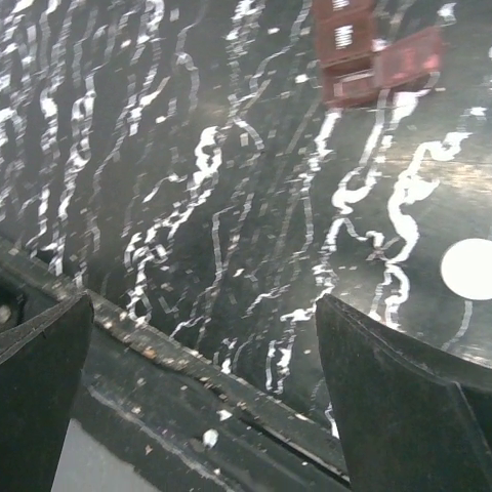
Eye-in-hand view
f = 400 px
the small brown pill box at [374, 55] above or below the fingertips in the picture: above
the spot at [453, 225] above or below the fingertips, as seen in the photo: above
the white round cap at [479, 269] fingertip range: 22 centimeters
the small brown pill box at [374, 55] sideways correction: 12 centimeters right
